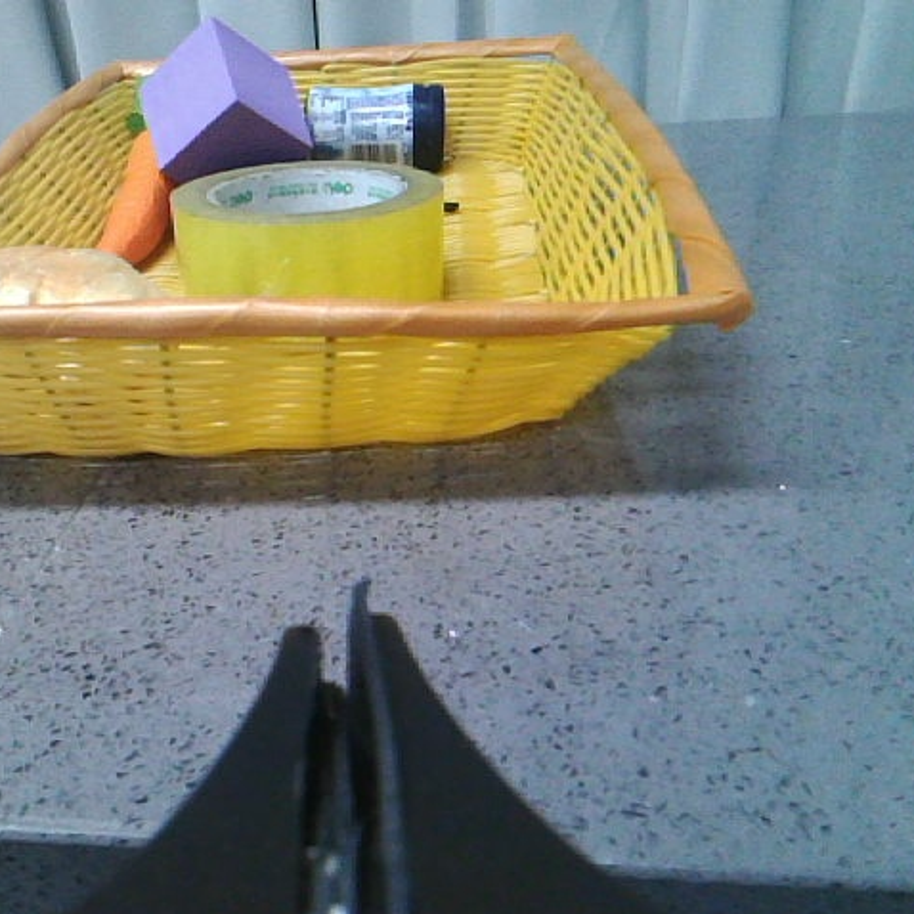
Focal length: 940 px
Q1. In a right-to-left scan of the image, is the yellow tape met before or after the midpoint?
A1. after

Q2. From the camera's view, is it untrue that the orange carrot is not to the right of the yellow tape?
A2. no

